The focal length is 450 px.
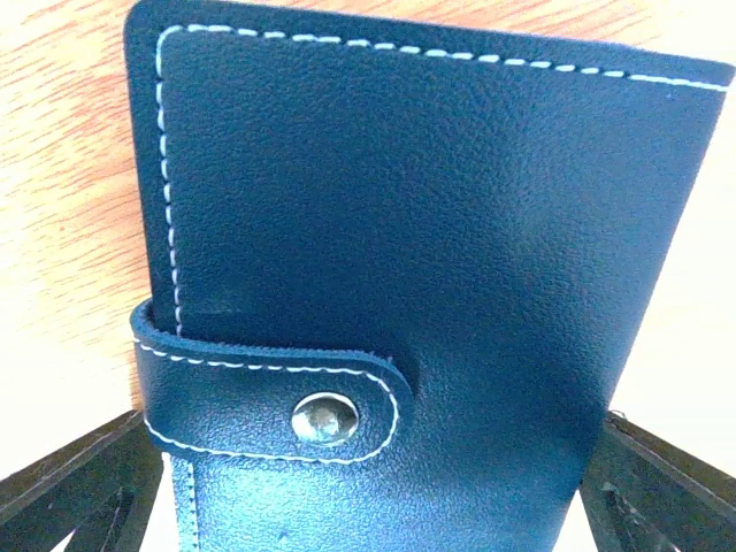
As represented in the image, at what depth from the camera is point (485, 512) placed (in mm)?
83

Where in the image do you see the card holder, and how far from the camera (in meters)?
(391, 265), 0.063 meters

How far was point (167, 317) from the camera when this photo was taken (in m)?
0.065

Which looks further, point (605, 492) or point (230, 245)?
point (605, 492)

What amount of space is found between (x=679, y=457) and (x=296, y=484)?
61 millimetres

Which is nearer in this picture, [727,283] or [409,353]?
[409,353]

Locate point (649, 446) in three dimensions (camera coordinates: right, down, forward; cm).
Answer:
(4.6, 2.8, 7.2)

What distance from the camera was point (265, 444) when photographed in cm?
6.9

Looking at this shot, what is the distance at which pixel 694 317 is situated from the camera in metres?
0.091

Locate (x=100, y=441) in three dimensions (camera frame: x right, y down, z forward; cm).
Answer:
(-4.5, 2.8, 7.6)

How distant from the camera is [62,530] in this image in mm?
66

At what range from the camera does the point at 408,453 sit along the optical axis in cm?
7.6

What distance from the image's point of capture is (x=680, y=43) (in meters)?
0.070

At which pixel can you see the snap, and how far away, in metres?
(324, 418), 0.067 metres

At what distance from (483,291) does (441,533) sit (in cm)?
5.1

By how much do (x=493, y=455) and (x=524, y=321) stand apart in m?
0.027

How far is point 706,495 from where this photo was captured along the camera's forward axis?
59 millimetres

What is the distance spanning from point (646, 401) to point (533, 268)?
60 millimetres
